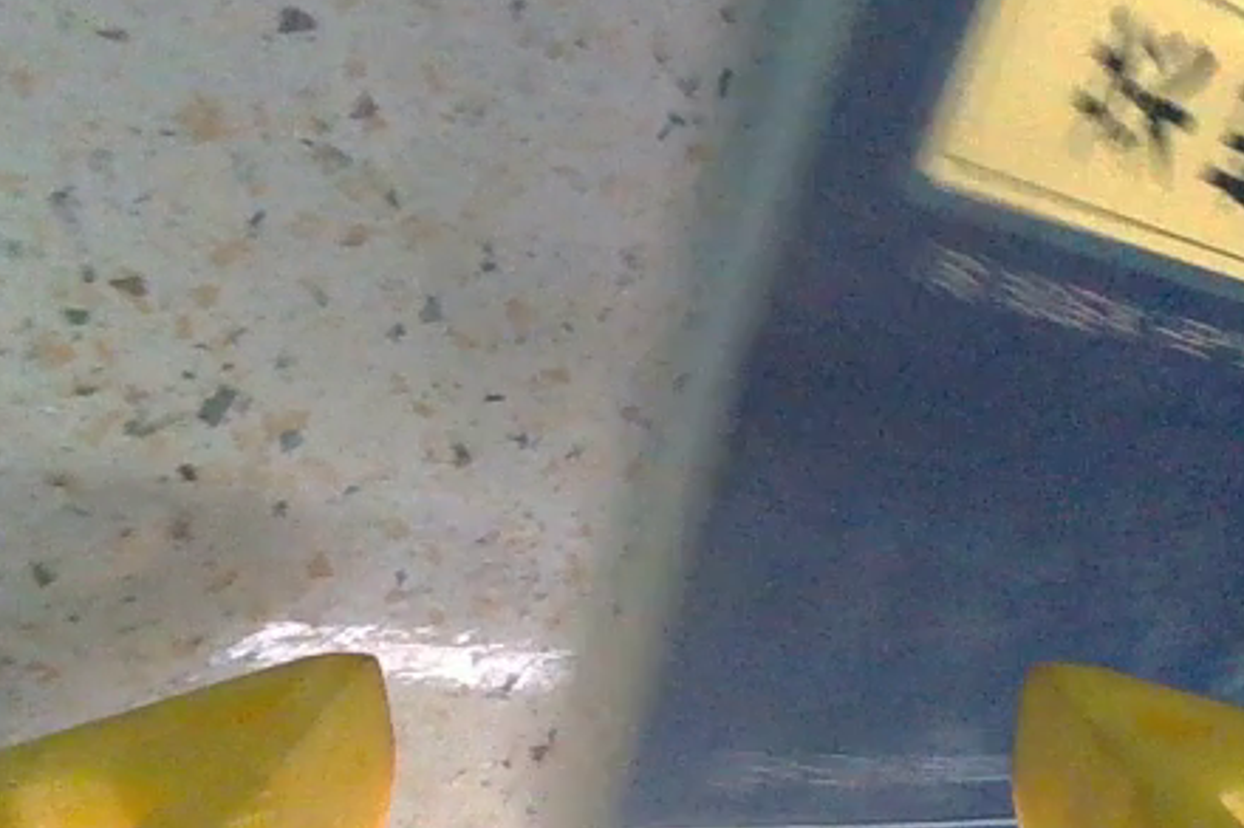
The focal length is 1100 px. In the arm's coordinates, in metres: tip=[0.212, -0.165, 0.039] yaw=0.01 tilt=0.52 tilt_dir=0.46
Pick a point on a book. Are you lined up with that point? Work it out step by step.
Book: at (1132, 332)
Going straight down, the gripper lands at: (574, 569)
Gap right in the image: about 0.066 m
Gap up in the image: about 0.022 m
Image right, in the arm's axes = (cos(yaw), sin(yaw)) = (cos(0.01), sin(0.01)) = (1.000, 0.010)
Image up, in the arm's axes = (-sin(yaw), cos(yaw)) = (-0.010, 1.000)
Move = gap right * image right + gap up * image up = 0.066 * (1.000, 0.010) + 0.022 * (-0.010, 1.000) = (0.066, 0.023) m
Target = tip + move = (0.212, -0.165) + (0.066, 0.023) = (0.278, -0.142) m
Distance to move = sqrt(0.066^2 + 0.023^2) = 0.070 m
Lined up (within 0.02 m)? 0.070 >= 0.02, so no
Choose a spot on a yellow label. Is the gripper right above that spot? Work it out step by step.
Yellow label: at (1140, 103)
Going straight down, the gripper lands at: (574, 569)
Gap right in the image: about 0.062 m
Gap up in the image: about 0.049 m
Image right, in the arm's axes = (cos(yaw), sin(yaw)) = (cos(0.01), sin(0.01)) = (1.000, 0.010)
Image up, in the arm's axes = (-sin(yaw), cos(yaw)) = (-0.010, 1.000)
Move = gap right * image right + gap up * image up = 0.062 * (1.000, 0.010) + 0.049 * (-0.010, 1.000) = (0.062, 0.050) m
Target = tip + move = (0.212, -0.165) + (0.062, 0.050) = (0.274, -0.115) m
Distance to move = sqrt(0.062^2 + 0.050^2) = 0.080 m
Lined up (within 0.02 m)? 0.080 >= 0.02, so no
